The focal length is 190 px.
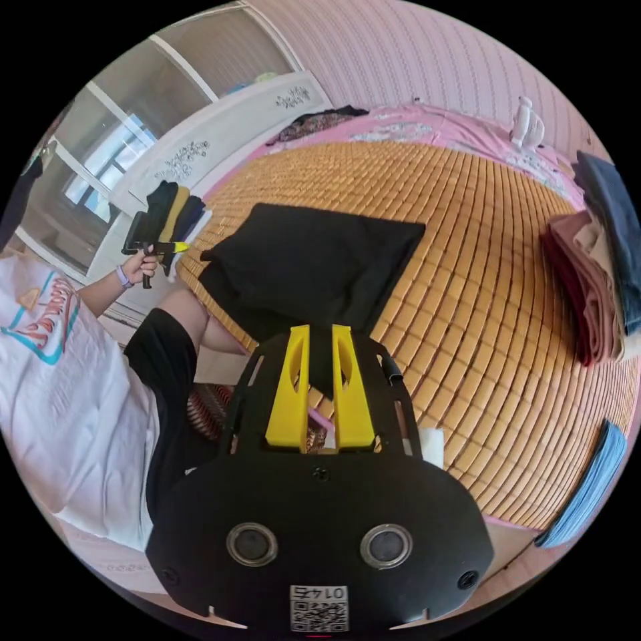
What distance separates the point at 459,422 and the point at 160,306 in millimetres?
743

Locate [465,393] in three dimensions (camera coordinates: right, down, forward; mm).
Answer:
(185, 86, 192)

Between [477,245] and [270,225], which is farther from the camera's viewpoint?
[270,225]

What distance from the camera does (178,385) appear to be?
348mm

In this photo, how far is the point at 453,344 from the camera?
8.57 inches

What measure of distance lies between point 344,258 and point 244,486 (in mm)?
330

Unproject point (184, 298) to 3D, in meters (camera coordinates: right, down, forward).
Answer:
(-0.431, -0.088, 0.491)

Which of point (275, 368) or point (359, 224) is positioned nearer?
point (275, 368)

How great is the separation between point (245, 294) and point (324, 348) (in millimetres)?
217

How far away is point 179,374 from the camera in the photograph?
1.202ft

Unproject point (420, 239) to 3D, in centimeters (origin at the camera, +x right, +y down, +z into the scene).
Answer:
(17.1, -15.3, 28.2)

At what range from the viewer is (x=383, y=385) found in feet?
0.252

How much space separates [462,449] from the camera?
0.554 ft

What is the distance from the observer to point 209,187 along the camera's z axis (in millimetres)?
890

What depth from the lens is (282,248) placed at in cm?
38.1

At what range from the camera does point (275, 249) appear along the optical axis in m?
0.388

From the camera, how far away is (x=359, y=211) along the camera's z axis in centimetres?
36.1

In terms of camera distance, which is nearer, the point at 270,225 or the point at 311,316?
the point at 311,316

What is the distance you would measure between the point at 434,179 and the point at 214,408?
78.7 cm

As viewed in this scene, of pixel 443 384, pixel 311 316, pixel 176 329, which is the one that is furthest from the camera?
pixel 176 329

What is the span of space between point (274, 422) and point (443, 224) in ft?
1.304

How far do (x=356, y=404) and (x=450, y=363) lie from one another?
21.2 cm

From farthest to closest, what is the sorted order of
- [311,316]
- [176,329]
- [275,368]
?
[176,329], [311,316], [275,368]
